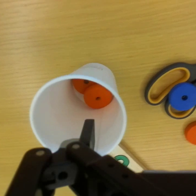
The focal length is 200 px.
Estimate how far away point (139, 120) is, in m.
0.30
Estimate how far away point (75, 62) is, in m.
0.27
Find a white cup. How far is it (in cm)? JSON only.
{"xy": [58, 114], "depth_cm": 21.5}
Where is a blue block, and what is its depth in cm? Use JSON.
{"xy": [180, 94], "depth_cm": 25.1}
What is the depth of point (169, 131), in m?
0.30
